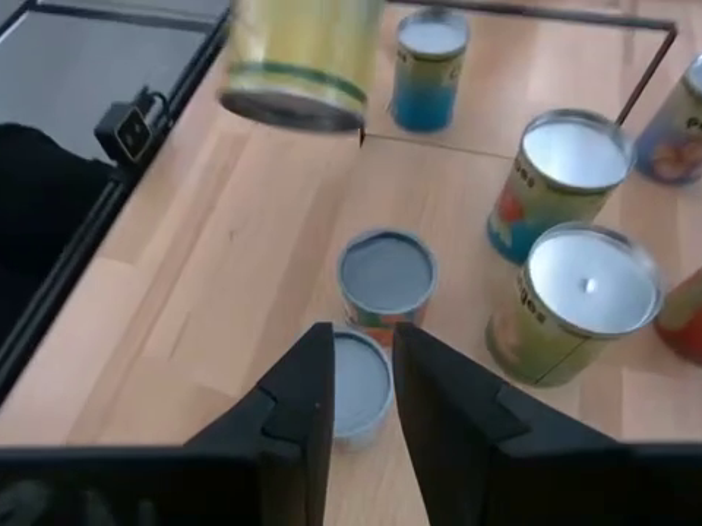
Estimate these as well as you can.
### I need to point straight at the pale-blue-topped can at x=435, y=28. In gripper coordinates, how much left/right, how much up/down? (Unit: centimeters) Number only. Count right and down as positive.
[9.5, -10.5]

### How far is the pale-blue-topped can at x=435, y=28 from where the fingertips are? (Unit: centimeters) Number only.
41.1

